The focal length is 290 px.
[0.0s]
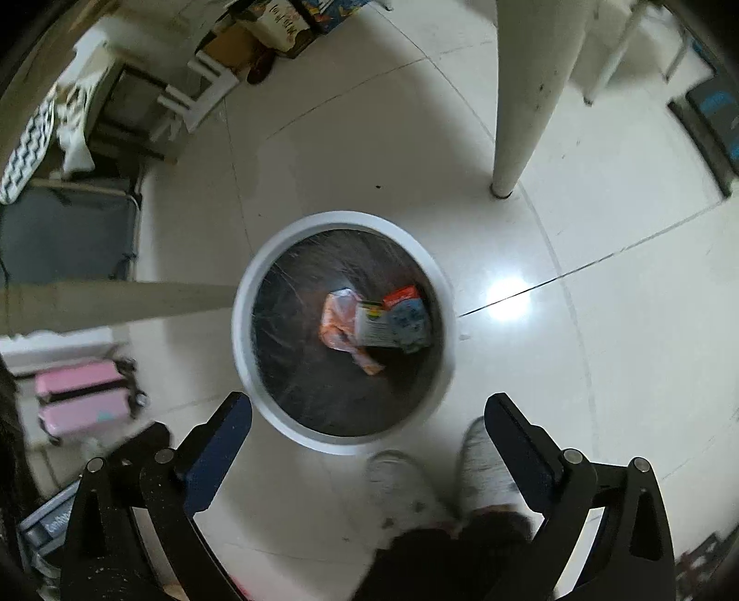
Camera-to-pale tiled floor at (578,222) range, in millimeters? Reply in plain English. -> 440 mm from the camera.
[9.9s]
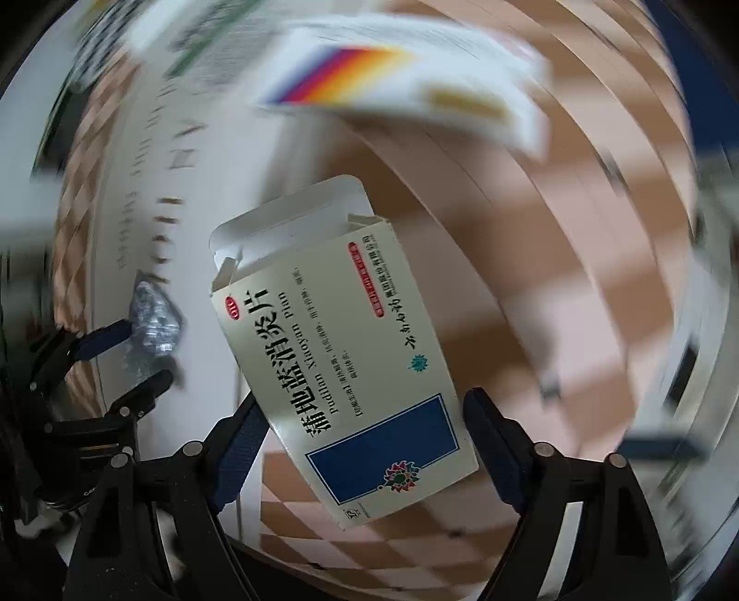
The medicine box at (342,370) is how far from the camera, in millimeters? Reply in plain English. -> Somewhere near 96 mm.
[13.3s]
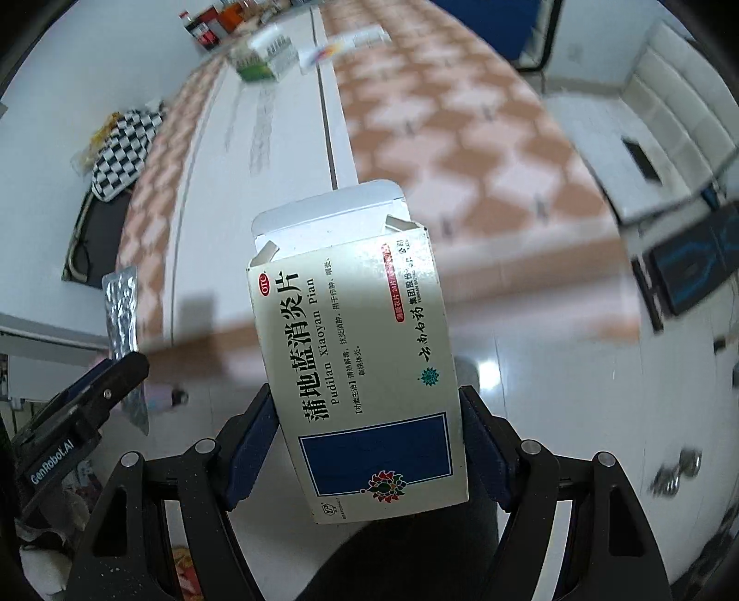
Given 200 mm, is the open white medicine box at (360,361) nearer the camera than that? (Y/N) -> Y
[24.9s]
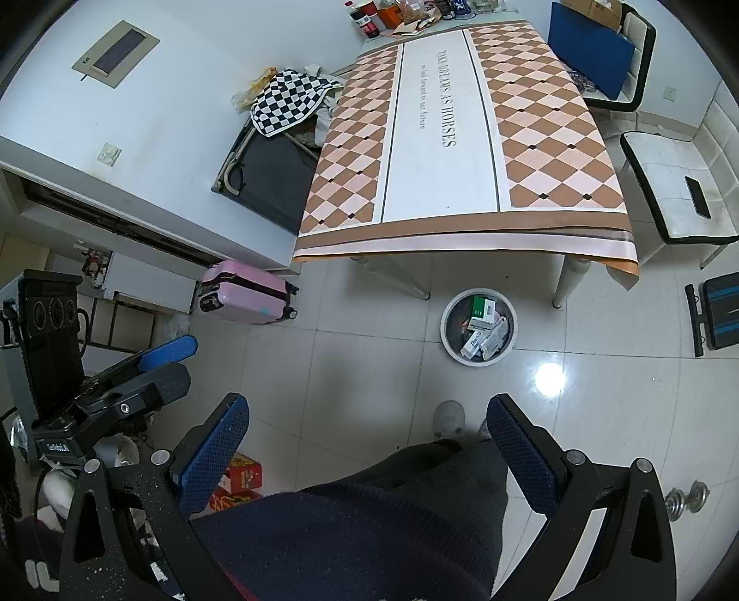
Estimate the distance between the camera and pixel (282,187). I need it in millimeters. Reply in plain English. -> 1308 mm from the camera.
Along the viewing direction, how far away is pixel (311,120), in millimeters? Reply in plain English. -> It's 1209 mm away.
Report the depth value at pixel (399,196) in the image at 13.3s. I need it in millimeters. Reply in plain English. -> It's 101 mm away.
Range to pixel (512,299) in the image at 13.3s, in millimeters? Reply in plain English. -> Close to 195 mm.
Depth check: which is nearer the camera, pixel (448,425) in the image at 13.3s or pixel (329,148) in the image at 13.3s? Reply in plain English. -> Pixel (448,425) in the image at 13.3s.
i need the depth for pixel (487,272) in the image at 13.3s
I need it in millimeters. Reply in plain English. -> 202 mm, roughly.
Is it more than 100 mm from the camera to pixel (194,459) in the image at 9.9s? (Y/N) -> N
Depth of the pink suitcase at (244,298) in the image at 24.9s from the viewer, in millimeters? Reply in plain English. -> Estimated at 1348 mm.
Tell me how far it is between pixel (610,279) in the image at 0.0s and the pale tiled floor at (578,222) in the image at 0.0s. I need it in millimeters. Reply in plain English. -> I'd say 137 mm.
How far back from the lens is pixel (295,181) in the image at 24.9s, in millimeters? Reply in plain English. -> Approximately 1346 mm.
